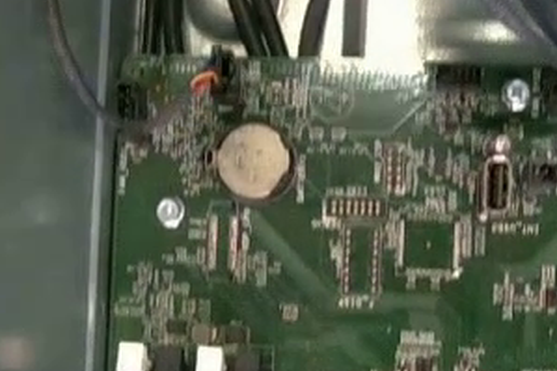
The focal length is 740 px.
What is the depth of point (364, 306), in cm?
20.4
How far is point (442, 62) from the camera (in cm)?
20.1
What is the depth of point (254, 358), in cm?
19.0
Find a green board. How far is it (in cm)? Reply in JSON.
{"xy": [420, 263], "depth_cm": 20.3}
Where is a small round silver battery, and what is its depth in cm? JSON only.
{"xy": [256, 159], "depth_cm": 20.0}
